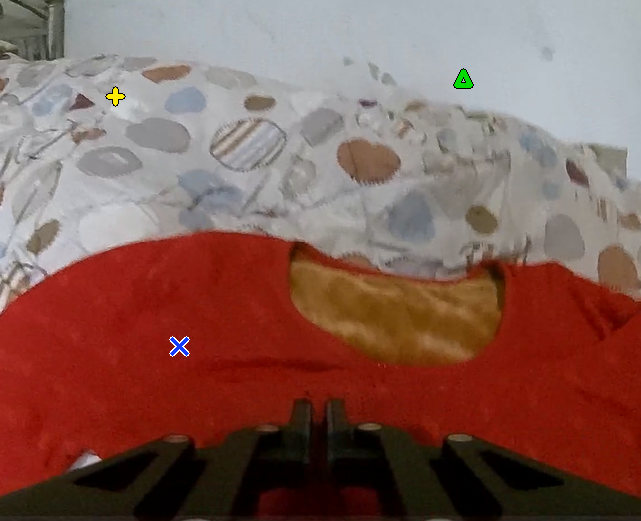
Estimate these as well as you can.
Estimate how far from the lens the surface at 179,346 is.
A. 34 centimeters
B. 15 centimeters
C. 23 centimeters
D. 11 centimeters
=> C
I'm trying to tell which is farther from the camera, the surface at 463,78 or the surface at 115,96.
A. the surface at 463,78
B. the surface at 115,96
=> A
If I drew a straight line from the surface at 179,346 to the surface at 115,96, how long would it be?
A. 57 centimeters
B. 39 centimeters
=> B
